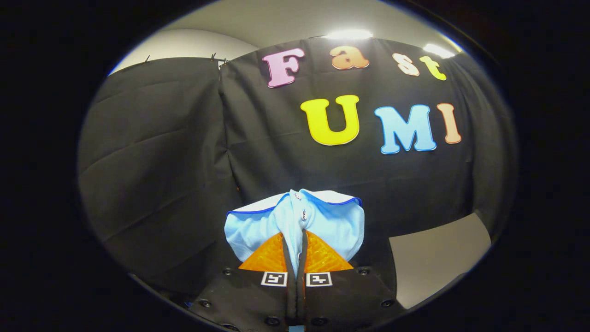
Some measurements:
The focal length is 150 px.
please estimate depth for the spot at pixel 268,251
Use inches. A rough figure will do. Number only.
4
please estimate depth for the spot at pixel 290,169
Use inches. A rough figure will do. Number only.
32
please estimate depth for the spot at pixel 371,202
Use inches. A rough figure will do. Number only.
32
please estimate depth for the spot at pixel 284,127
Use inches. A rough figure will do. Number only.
30
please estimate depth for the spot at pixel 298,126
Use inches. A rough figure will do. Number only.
30
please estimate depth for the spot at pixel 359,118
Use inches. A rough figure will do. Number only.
28
